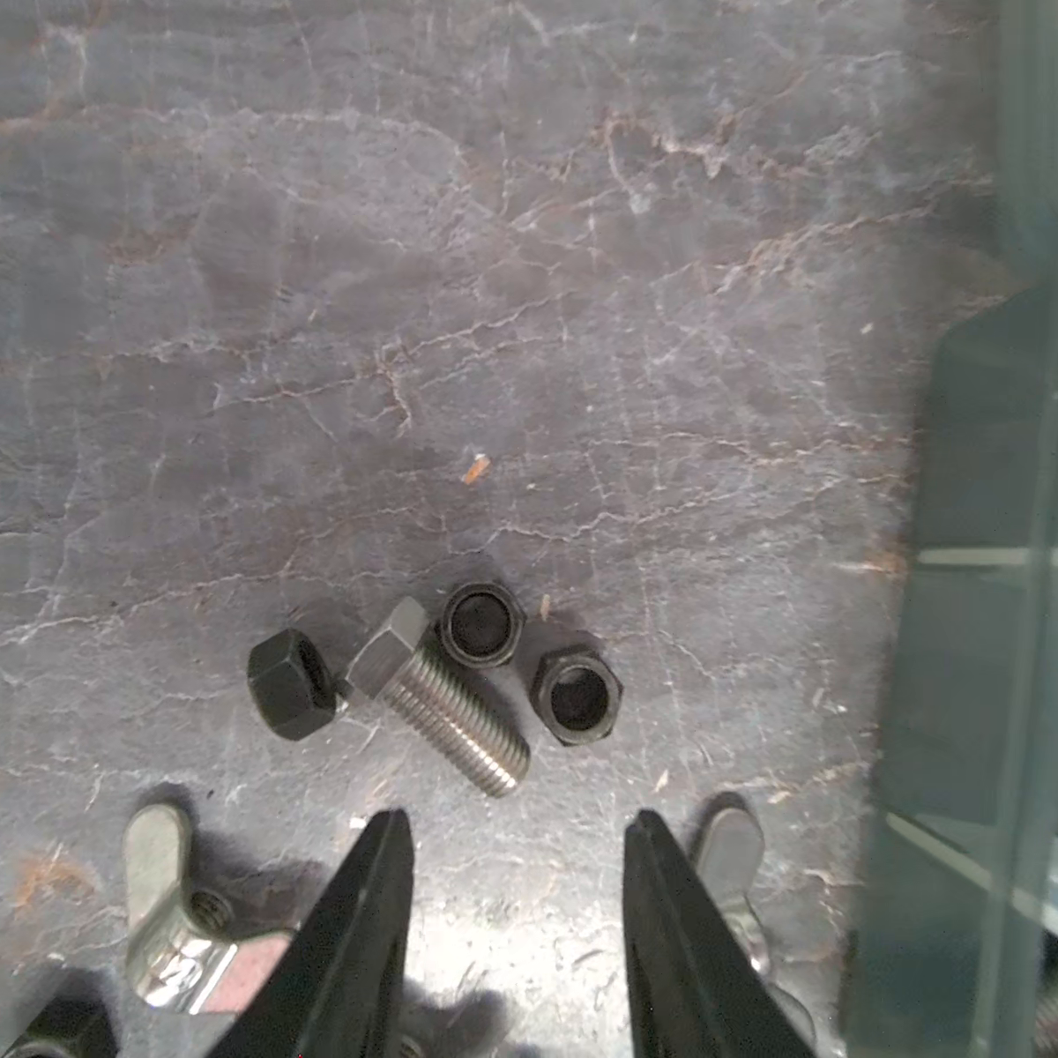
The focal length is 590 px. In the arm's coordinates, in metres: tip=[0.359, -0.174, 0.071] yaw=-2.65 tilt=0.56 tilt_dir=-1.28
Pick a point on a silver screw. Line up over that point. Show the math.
Silver screw: at (397, 670)
Where the gripper would land: (481, 759)
Gap right in the picture: about -0.020 m
Gap up in the picture: about 0.021 m
Picture right, in the arm's axes = (cos(yaw), sin(yaw)) = (cos(-2.65), sin(-2.65)) = (-0.882, -0.472)
Picture up, in the arm's axes = (-sin(yaw), cos(yaw)) = (0.472, -0.882)
Move = gap right * picture right + gap up * picture up = -0.020 * (-0.882, -0.472) + 0.021 * (0.472, -0.882) = (0.028, -0.009) m
Goal = tip + move = (0.359, -0.174) + (0.028, -0.009) = (0.387, -0.183) m
Length of the move = sqrt(0.028^2 + (-0.009)^2) = 0.029 m
Already lined up (within 0.02 m)? 0.029 >= 0.02, so no
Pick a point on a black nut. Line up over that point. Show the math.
Black nut: at (291, 681)
Where the gripper would land: (481, 759)
Gap right in the picture: about -0.043 m
Gap up in the picture: about 0.019 m
Picture right, in the arm's axes = (cos(yaw), sin(yaw)) = (cos(-2.65), sin(-2.65)) = (-0.882, -0.472)
Picture up, in the arm's axes = (-sin(yaw), cos(yaw)) = (0.472, -0.882)
Move = gap right * picture right + gap up * picture up = -0.043 * (-0.882, -0.472) + 0.019 * (0.472, -0.882) = (0.047, 0.004) m
Goal = tip + move = (0.359, -0.174) + (0.047, 0.004) = (0.406, -0.170) m
Length of the move = sqrt(0.047^2 + 0.004^2) = 0.047 m
Already lined up (within 0.02 m)? 0.047 >= 0.02, so no
